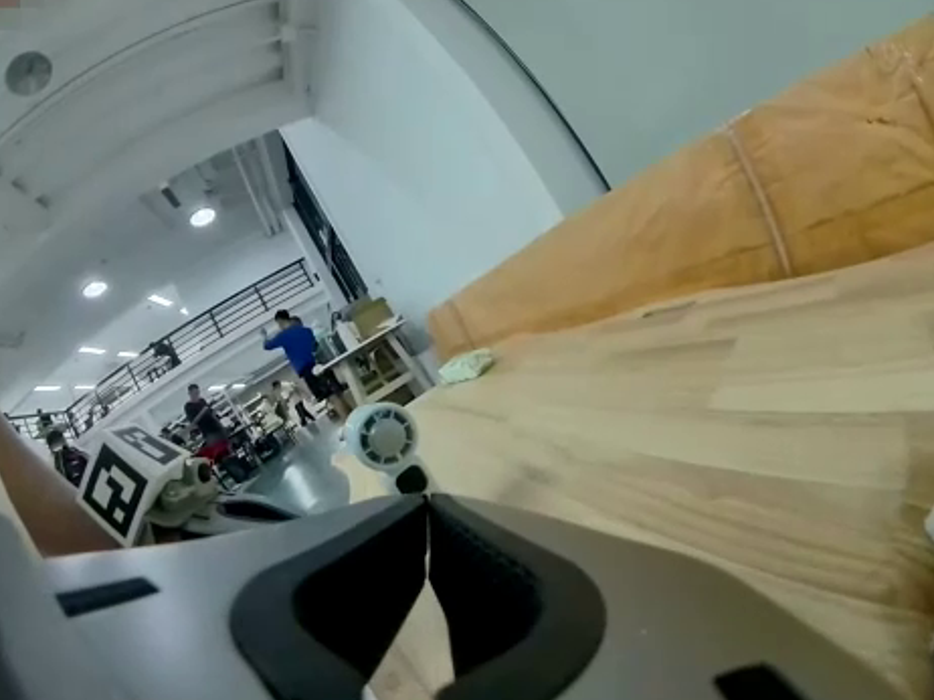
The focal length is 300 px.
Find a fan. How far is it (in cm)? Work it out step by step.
Position in the image: (383, 438)
Opposite edges: (357, 457), (414, 444)
Size in the image = sqrt((414 - 357)^2 + (457 - 444)^2) = 58 px
Physical size ≈ 5.1 cm
Distance = focal length * physical size / size in the image = 300 * 5.1 / 58 = 26.4 cm
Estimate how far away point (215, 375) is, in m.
4.659
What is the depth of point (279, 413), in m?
4.695
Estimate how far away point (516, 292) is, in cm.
100.3
